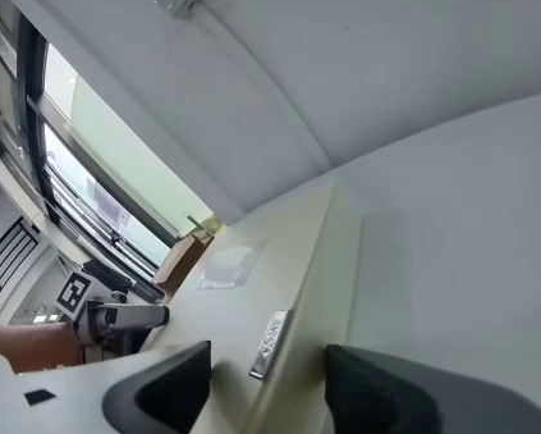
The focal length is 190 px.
### The spot at [406, 161] and the spot at [191, 394]: which one is nearer to the camera?
A. the spot at [191, 394]
B. the spot at [406, 161]
A. the spot at [191, 394]

### Work out how far the spot at [191, 394] is from the spot at [110, 213].
A. 2.930 m
B. 4.517 m
C. 6.964 m
D. 1.901 m
D. 1.901 m

### Which is at less depth: the spot at [209, 170] or the spot at [375, 304]?
A. the spot at [375, 304]
B. the spot at [209, 170]
A. the spot at [375, 304]

